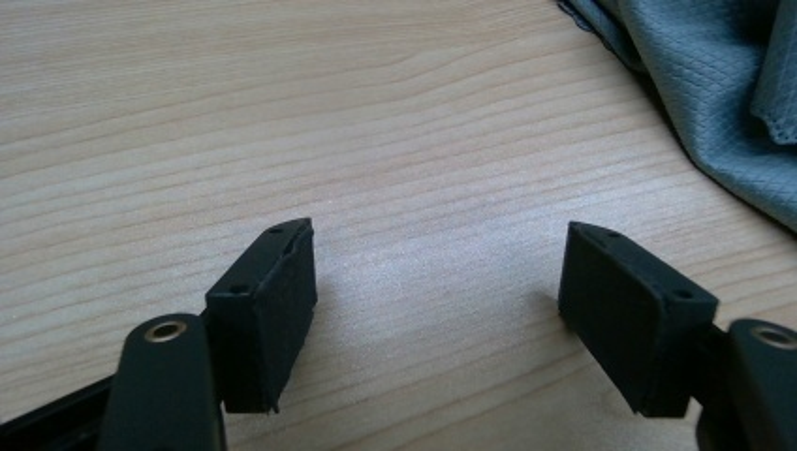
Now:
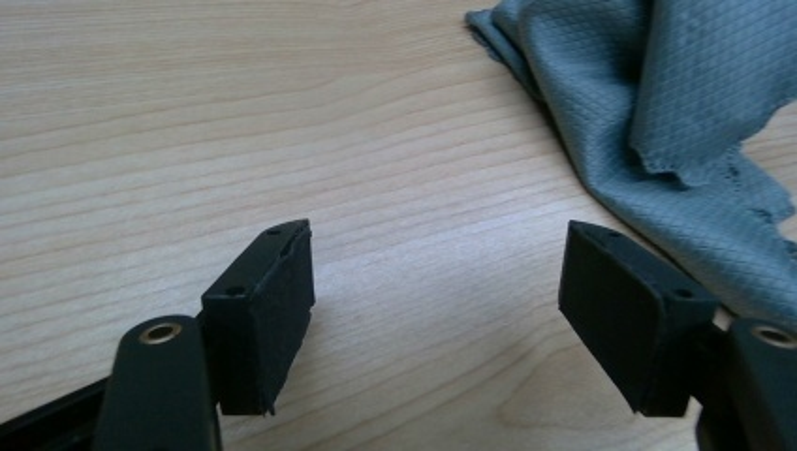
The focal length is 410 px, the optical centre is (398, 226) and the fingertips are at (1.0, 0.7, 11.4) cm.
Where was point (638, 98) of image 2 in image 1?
[765, 59]
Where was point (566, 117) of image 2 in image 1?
[673, 84]
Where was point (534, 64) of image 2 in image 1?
[635, 28]
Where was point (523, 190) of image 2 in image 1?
[620, 166]
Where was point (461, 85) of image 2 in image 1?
[549, 56]
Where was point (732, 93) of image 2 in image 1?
out of view
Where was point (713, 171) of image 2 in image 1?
out of view
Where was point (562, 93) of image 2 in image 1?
[669, 57]
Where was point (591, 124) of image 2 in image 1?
[703, 91]
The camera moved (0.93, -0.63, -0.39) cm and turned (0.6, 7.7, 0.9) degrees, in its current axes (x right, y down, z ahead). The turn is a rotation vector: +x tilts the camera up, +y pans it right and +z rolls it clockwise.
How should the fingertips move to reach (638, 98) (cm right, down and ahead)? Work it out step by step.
Match in image 1: (765, 59)
Lens distortion: small
Corrected for the turn = (765, 59) rotated by (-0.6, -7.7, -0.9) degrees = (673, 76)
Parallax in x = 673 − 638 = 35 px
Pixels from centre = 673 − 398 = 275 px
Depth = (focal length × move right − pixels from centre × move ahead) / parallax = (410 × 0.93 − 275 × (-0.39)) / 35 = (381.3 − (-107.25)) / 35 = 488.55 / 35 = 14.0 cm
Right of the camera = (x − centre x) × depth / focal length = (638 − 398) × 14.0 / 410 = 8.2 cm
Down from the camera = (y − centre y) × depth / focal length = (98 − 226) × 14.0 / 410 = -4.4 cm
From the fingertips = (right, down, depth) − fingertips = (8.2, -4.4, 14.0) − (1.0, 0.7, 11.4) = (7.2, -5.1, 2.6) cm
Between the fingers? no
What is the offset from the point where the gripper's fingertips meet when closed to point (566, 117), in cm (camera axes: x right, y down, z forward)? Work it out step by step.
Match in image 1: (673, 84)
Lens distortion: small
Corrected for the turn = (673, 84) rotated by (-0.6, -7.7, -0.9) degrees = (597, 96)
Parallax in x = 597 − 566 = 31 px
Pixels from centre = 597 − 398 = 199 px
Depth = (focal length × move right − pixels from centre × move ahead) / parallax = (410 × 0.93 − 199 × (-0.39)) / 31 = (381.3 − (-77.61)) / 31 = 458.91 / 31 = 14.8 cm
Right of the camera = (x − centre x) × depth / focal length = (566 − 398) × 14.8 / 410 = 6.1 cm
Down from the camera = (y − centre y) × depth / focal length = (117 − 226) × 14.8 / 410 = -3.9 cm
From the fingertips = (right, down, depth) − fingertips = (6.1, -3.9, 14.8) − (1.0, 0.7, 11.4) = (5.1, -4.6, 3.4) cm
Between the fingers? no
